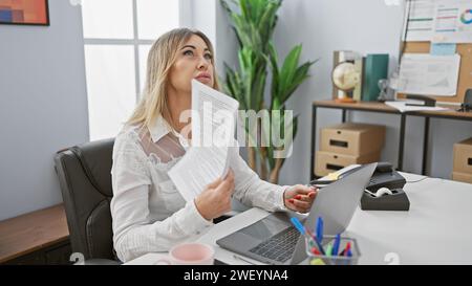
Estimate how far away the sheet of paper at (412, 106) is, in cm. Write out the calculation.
Opposite edges: (384, 102), (447, 109)
Physical span parallel to the image plane ≈ 36.7 cm
Span in the image = √((447 − 384)² + (109 − 102)²) = 63 px
Focal length ≈ 460 px
Depth = focal length × physical span ÷ span in the image = 460 × 36.7 ÷ 63 = 268.0 cm
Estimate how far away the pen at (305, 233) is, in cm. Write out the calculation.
Opposite edges: (290, 217), (325, 254)
Physical span parallel to the image plane ≈ 9.9 cm
Span in the image = √((325 − 290)² + (254 − 217)²) = 51 px
Depth = focal length × physical span ÷ span in the image = 460 × 9.9 ÷ 51 = 89.3 cm
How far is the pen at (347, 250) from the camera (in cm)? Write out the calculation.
Opposite edges: (349, 241), (349, 256)
Physical span parallel to the image plane ≈ 2.8 cm
Span in the image = 256 − 241 = 15 px
Depth = focal length × physical span ÷ span in the image = 460 × 2.8 ÷ 15 = 85.9 cm
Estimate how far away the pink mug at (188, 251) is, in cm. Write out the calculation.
Opposite edges: (155, 262), (213, 262)
Physical span parallel to the image plane ≈ 11.4 cm
Span in the image = 213 − 155 = 58 px
Depth = focal length × physical span ÷ span in the image = 460 × 11.4 ÷ 58 = 90.4 cm
